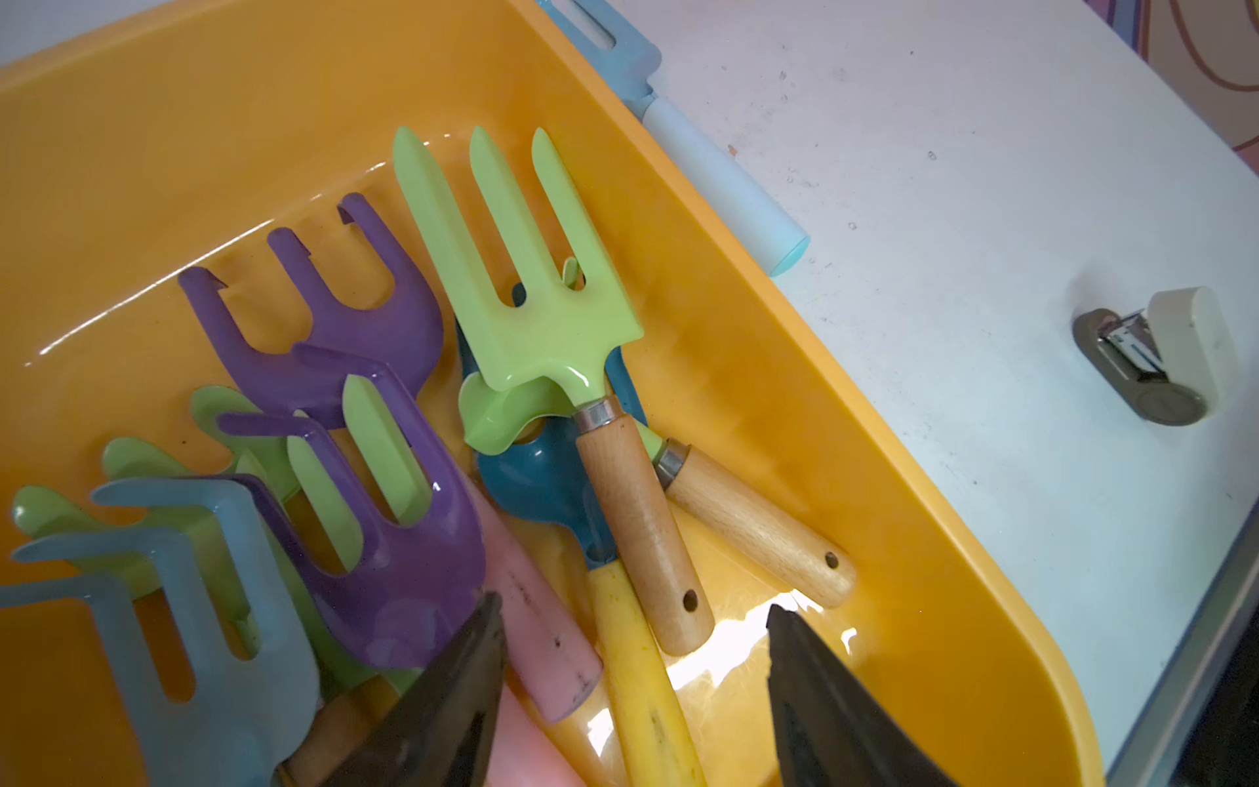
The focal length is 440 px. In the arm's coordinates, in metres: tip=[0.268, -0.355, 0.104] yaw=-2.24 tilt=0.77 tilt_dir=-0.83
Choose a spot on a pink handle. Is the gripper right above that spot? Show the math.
Pink handle: pixel (557, 665)
Going straight down, the gripper lands at: (604, 595)
Error right in the picture ~ -0.016 m
Error up in the picture ~ -0.019 m
Picture right, in the arm's axes = (cos(yaw), sin(yaw)) = (cos(-2.24), sin(-2.24)) = (-0.620, -0.784)
Picture up, in the arm's axes = (-sin(yaw), cos(yaw)) = (0.784, -0.620)
Move = error right * picture right + error up * picture up = -0.016 * (-0.620, -0.784) + (-0.019) * (0.784, -0.620) = (-0.005, 0.024) m
Goal = tip + move = (0.268, -0.355) + (-0.005, 0.024) = (0.263, -0.331) m
Distance to move = sqrt((-0.005)**2 + 0.024**2) = 0.025 m
Lined up (within 0.02 m)? 0.025 >= 0.02, so no
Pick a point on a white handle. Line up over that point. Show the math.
White handle: pixel (771, 236)
Going straight down, the gripper lands at: (604, 595)
Error right in the picture ~ 0.087 m
Error up in the picture ~ 0.157 m
Picture right, in the arm's axes = (cos(yaw), sin(yaw)) = (cos(-2.24), sin(-2.24)) = (-0.620, -0.784)
Picture up, in the arm's axes = (-sin(yaw), cos(yaw)) = (0.784, -0.620)
Move = error right * picture right + error up * picture up = 0.087 * (-0.620, -0.784) + 0.157 * (0.784, -0.620) = (0.069, -0.166) m
Goal = tip + move = (0.268, -0.355) + (0.069, -0.166) = (0.337, -0.521) m
Distance to move = sqrt(0.069**2 + (-0.166)**2) = 0.180 m
Lined up before moving (within 0.02 m)? 0.180 >= 0.02, so no
